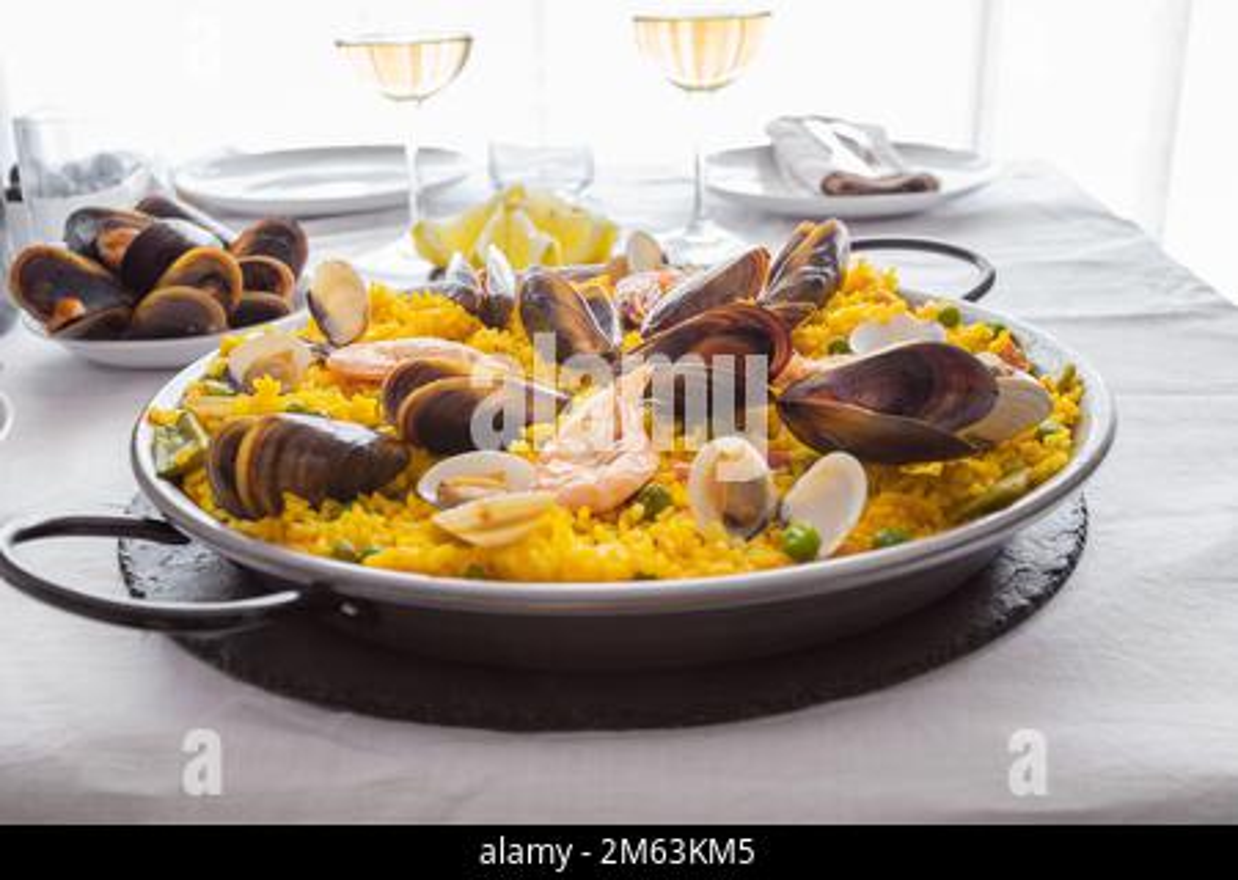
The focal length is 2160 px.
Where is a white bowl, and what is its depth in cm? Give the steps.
Location: (155, 345)
Edges: (34, 334), (303, 323)
Size in pixels = sqrt((303 - 34)^2 + (334 - 323)^2) = 269 px
Physical size: about 13.9 cm
Distance = focal length * physical size / size in pixels = 2160 * 13.9 / 269 = 111.6 cm
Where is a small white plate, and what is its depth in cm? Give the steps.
Location: (315, 180)
Edges: (177, 188), (466, 171)
Size in pixels = sqrt((466 - 177)^2 + (188 - 171)^2) = 289 px
Physical size: about 19.6 cm
Distance = focal length * physical size / size in pixels = 2160 * 19.6 / 289 = 146.5 cm
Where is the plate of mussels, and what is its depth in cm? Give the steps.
Location: (158, 281)
Edges: (12, 292), (303, 270)
Size in pixels = sqrt((303 - 12)^2 + (292 - 270)^2) = 292 px
Physical size: about 15.0 cm
Distance = focal length * physical size / size in pixels = 2160 * 15.0 / 292 = 111.0 cm
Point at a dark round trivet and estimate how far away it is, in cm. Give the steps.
Location: (601, 697)
Edges: (196, 655), (1063, 581)
Size in pixels = sqrt((1063 - 196)^2 + (655 - 581)^2) = 870 px
Physical size: about 33.5 cm
Distance = focal length * physical size / size in pixels = 2160 * 33.5 / 870 = 83.2 cm
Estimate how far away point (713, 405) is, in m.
0.916
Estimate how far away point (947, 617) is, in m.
0.859
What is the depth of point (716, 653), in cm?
82.4
